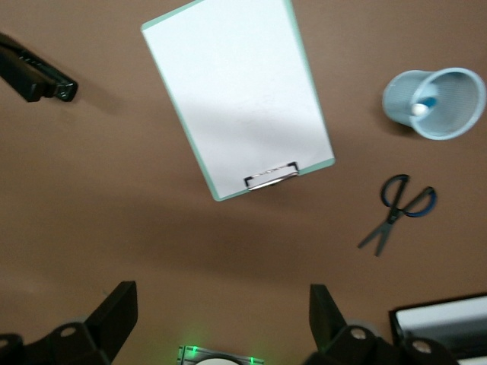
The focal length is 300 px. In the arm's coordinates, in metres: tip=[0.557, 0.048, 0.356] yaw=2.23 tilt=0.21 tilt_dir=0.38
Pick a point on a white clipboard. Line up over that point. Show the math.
White clipboard: at (230, 60)
Spot straight below the gripper: (248, 152)
Offset right in the picture ~ -0.026 m
Offset up in the picture ~ 0.147 m
Picture right, in the arm's axes = (cos(yaw), sin(yaw)) = (cos(2.23), sin(2.23)) = (-0.612, 0.790)
Picture up, in the arm's axes = (-sin(yaw), cos(yaw)) = (-0.790, -0.612)
Move = offset right * picture right + offset up * picture up = -0.026 * (-0.612, 0.790) + 0.147 * (-0.790, -0.612) = (-0.100, -0.111) m
New position = tip + move = (0.557, 0.048) + (-0.100, -0.111) = (0.457, -0.063) m
Length of the move = sqrt((-0.100)**2 + (-0.111)**2) = 0.149 m
Lined up to begin with (within 0.02 m)? 0.149 >= 0.02, so no
